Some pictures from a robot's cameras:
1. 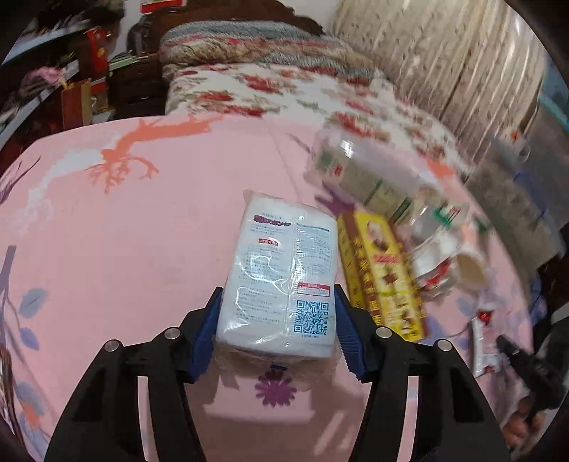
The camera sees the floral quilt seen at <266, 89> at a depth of sixty-four centimetres.
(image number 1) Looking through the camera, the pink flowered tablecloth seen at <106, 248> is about fourteen centimetres away.
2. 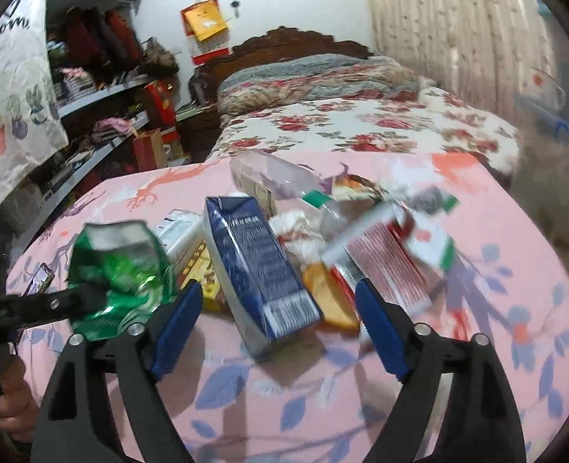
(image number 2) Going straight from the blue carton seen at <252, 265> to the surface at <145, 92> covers two hundred eleven centimetres.
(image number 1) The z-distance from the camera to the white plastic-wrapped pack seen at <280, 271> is eleven centimetres.
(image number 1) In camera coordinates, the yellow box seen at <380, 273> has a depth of fifteen centimetres.
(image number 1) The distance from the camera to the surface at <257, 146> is twenty-seven centimetres.
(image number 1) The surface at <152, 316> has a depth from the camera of twelve centimetres.
